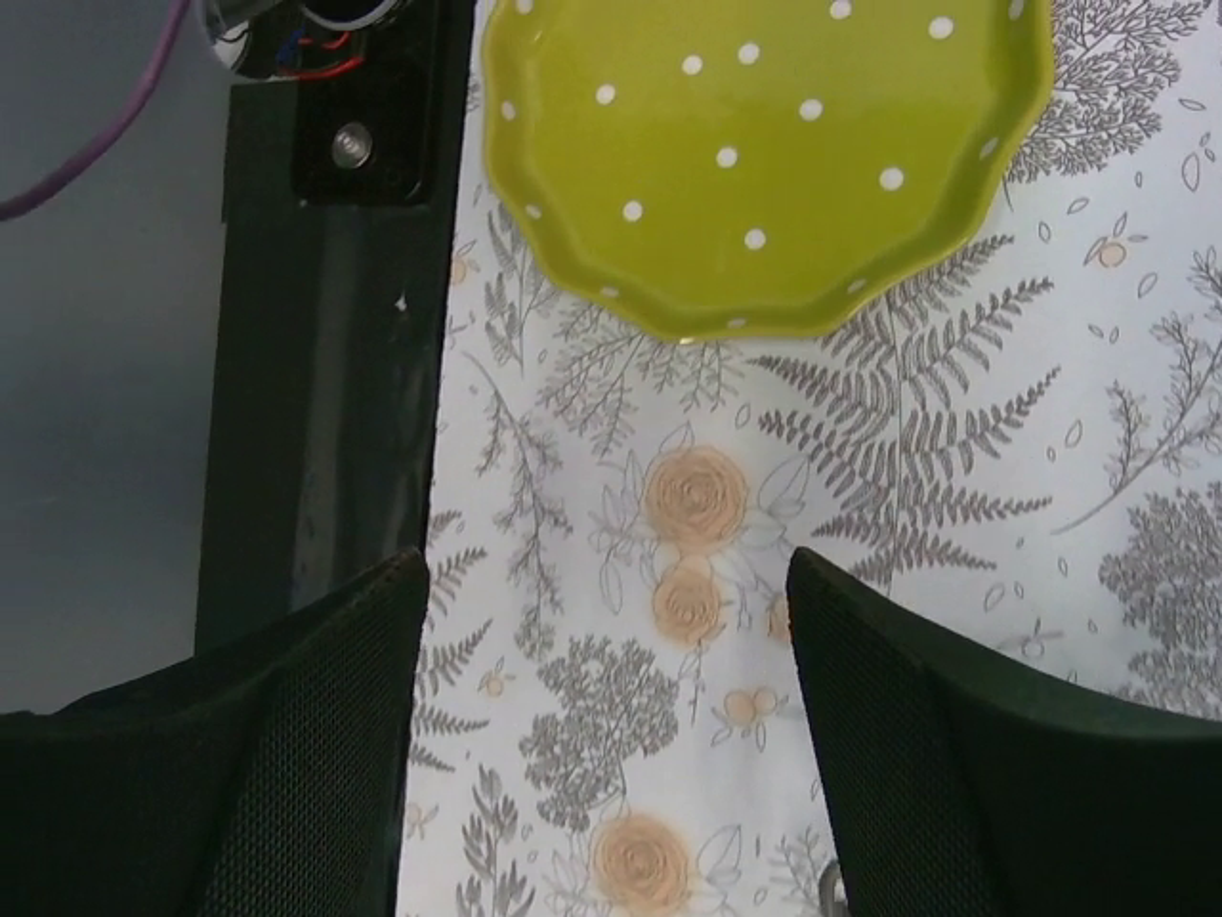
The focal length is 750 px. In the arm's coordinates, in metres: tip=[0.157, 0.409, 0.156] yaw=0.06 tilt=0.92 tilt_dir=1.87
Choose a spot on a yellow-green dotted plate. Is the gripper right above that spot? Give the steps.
Yellow-green dotted plate: at (715, 167)
Where the gripper would land: (723, 523)
Offset right in the image ≈ 0.000 m
Offset up in the image ≈ 0.128 m
Image right, in the arm's axes = (cos(yaw), sin(yaw)) = (cos(0.06), sin(0.06)) = (0.998, 0.060)
Image up, in the arm's axes = (-sin(yaw), cos(yaw)) = (-0.060, 0.998)
Move = offset right * image right + offset up * image up = 0.000 * (0.998, 0.060) + 0.128 * (-0.060, 0.998) = (-0.008, 0.128) m
Goal = tip + move = (0.157, 0.409) + (-0.008, 0.128) = (0.149, 0.537) m
Length of the move = sqrt((-0.008)^2 + 0.128^2) = 0.128 m
Lined up (within 0.02 m)? 0.128 >= 0.02, so no
